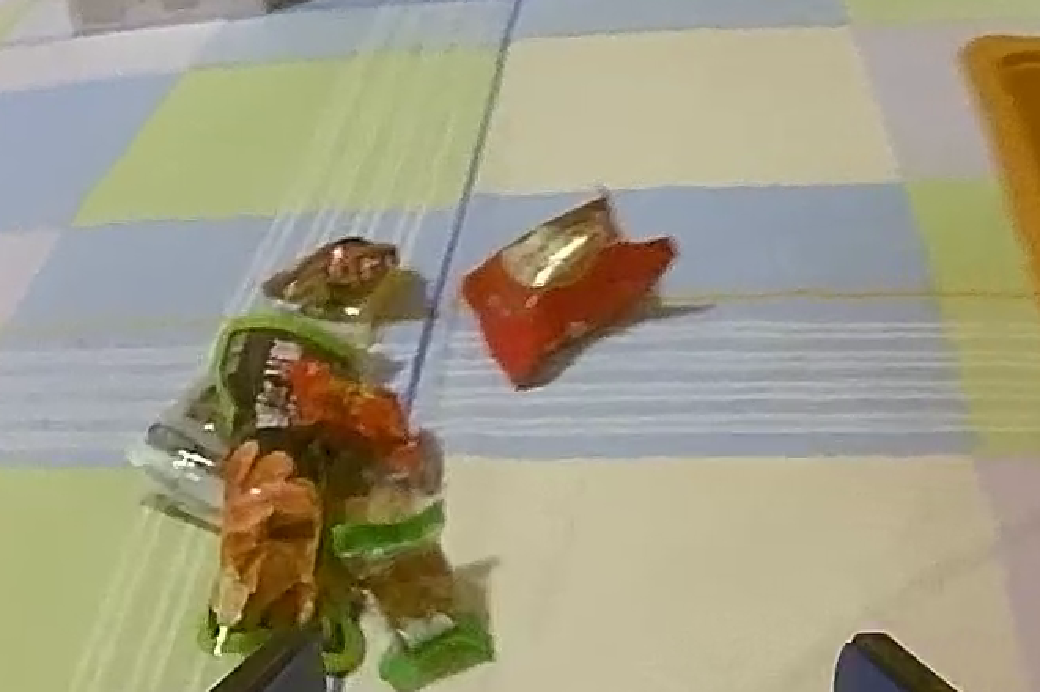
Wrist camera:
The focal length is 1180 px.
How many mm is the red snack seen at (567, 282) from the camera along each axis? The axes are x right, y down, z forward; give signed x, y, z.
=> (-2, -30, 374)
